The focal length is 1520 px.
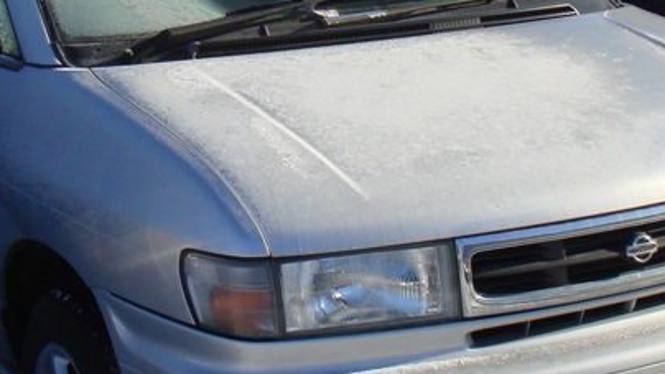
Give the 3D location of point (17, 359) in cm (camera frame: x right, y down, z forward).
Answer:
(-78, 43, 377)

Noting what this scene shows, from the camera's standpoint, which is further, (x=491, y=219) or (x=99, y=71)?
(x=99, y=71)

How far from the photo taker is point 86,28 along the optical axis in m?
3.60

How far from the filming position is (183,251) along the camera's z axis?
292 cm

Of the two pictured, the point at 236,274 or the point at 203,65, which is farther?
the point at 203,65

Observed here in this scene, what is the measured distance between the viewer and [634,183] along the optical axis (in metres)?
3.04

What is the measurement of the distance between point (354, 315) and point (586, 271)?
1.57 feet

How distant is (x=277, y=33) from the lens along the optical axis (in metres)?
3.65

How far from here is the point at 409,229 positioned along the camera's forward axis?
2.88 meters

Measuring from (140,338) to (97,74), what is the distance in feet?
2.27

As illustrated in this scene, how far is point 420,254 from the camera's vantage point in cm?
289

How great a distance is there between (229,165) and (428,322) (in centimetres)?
50

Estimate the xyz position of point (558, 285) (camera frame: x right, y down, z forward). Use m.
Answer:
(0.44, 0.19, 2.96)

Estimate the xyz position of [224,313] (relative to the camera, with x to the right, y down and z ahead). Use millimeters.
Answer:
(-203, 239, 2873)

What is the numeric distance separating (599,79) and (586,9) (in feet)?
2.10

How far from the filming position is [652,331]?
304cm

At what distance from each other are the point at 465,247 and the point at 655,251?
42 cm

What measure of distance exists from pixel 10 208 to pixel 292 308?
36.9 inches

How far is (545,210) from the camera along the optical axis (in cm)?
294

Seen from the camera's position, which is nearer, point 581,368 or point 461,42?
point 581,368

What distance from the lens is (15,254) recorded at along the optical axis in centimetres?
356
